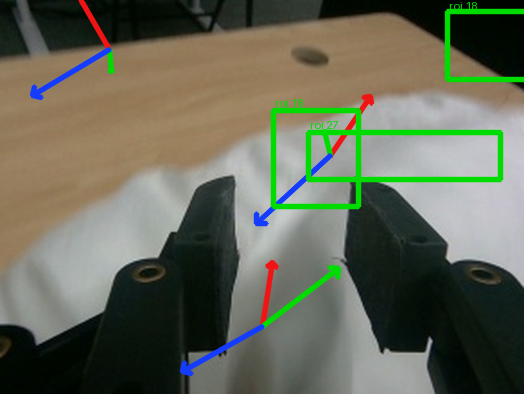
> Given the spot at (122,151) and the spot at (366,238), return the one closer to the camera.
spot at (366,238)
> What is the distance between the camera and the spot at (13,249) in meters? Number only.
0.249
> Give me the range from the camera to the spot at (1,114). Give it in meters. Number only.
0.337
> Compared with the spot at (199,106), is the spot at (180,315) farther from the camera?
nope
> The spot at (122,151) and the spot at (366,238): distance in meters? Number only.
0.277
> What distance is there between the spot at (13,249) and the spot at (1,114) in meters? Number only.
0.154
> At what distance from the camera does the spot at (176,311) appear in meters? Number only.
0.061
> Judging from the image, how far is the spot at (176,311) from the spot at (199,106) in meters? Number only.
0.347
